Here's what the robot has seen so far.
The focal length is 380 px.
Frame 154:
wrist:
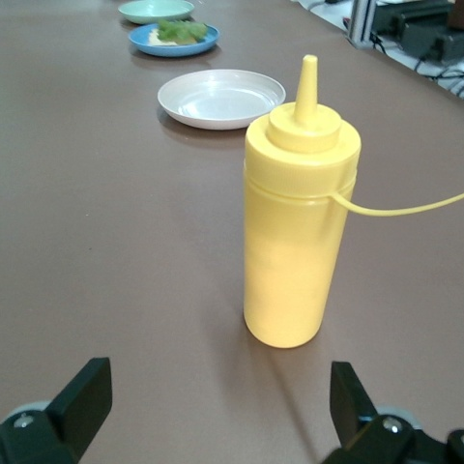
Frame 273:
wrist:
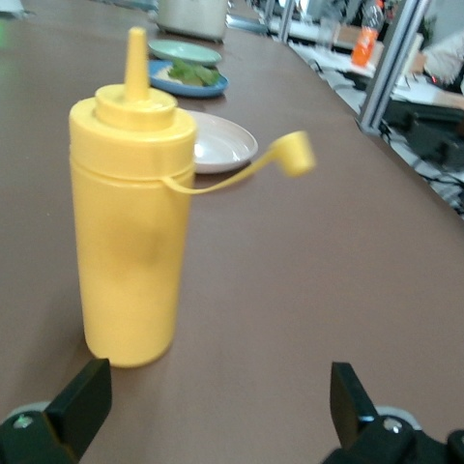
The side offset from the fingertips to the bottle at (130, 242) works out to 4.9 centimeters to the left.
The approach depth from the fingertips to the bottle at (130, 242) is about 3.3 centimeters.
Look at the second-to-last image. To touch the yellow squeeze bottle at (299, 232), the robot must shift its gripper 3.9 centimeters to the right, 5.5 centimeters up and 4.8 centimeters forward.
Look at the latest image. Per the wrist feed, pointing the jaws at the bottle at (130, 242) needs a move up.
